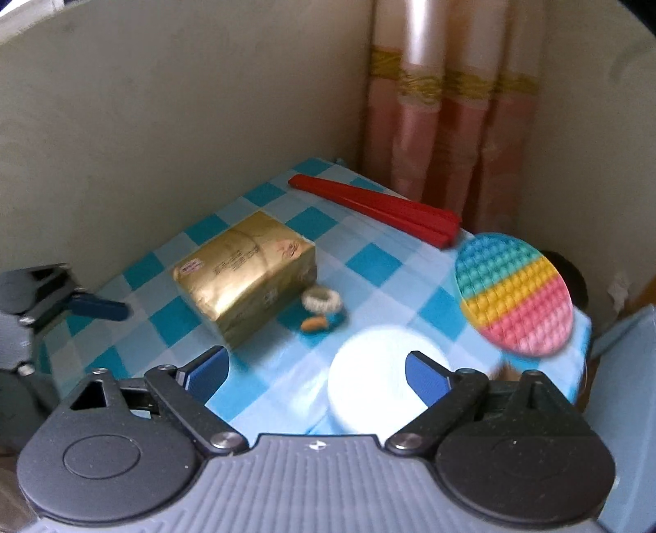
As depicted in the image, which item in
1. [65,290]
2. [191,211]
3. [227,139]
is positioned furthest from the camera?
[191,211]

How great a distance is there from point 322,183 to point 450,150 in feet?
0.847

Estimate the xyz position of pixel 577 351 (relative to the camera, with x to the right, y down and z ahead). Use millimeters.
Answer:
(334, 92, 281)

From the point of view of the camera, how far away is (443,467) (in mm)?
50

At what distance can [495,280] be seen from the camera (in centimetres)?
34.1

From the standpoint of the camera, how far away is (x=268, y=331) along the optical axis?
0.311 meters

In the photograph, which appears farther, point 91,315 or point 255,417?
point 255,417

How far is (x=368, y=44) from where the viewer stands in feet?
1.459

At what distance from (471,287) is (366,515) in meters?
0.344

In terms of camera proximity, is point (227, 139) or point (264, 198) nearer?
point (227, 139)

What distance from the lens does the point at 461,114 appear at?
437mm

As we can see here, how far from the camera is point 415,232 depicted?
39.4 cm

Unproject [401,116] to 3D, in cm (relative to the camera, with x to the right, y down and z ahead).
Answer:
(13.3, -26.8, 43.4)

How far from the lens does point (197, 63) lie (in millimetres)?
277

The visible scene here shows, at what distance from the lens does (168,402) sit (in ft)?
0.243

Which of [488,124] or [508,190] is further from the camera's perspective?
[508,190]

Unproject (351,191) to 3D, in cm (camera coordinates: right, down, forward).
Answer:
(4.8, -13.3, 44.2)

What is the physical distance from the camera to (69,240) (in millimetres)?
278

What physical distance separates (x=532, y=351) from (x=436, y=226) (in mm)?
205

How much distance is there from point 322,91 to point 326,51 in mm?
76

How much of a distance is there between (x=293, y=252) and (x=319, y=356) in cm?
10.5

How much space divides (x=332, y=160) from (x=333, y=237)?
26.3 cm

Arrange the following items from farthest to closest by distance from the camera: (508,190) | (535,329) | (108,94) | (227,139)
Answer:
(508,190) → (227,139) → (535,329) → (108,94)
